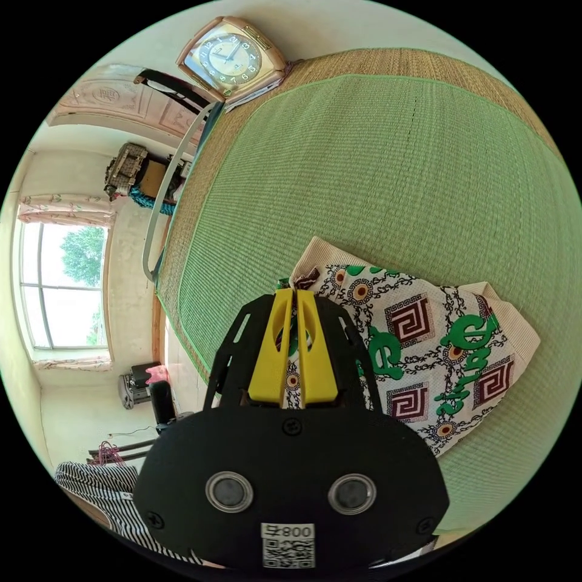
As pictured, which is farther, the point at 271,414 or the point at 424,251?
the point at 424,251

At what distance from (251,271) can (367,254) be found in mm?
192

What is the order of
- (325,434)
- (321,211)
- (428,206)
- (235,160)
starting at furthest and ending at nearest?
1. (235,160)
2. (321,211)
3. (428,206)
4. (325,434)

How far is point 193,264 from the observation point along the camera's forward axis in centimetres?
43.5

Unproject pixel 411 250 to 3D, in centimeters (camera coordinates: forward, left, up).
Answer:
(15.4, -12.5, 4.8)

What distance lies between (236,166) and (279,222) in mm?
260

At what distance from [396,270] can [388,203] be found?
82 mm

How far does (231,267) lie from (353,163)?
0.28 meters

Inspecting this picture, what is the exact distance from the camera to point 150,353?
2441 mm

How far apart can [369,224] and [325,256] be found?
6.6 centimetres

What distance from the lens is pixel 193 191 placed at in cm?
50.1

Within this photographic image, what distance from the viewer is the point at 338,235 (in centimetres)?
20.2

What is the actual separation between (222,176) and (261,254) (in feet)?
1.06

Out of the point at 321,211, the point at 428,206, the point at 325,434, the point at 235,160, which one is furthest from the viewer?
the point at 235,160

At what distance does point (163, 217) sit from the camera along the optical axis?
6.130 ft

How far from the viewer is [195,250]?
434mm

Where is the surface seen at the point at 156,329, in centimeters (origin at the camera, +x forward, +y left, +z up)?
(247.7, 252.5, -62.4)

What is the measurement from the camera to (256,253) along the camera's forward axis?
28.5 cm

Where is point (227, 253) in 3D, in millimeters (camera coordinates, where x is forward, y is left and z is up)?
(339, 141, 89)

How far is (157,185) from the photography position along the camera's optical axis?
127.5 centimetres

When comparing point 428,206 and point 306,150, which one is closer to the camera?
point 428,206

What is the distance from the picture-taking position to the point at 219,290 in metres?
0.35

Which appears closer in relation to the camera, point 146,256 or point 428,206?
point 428,206
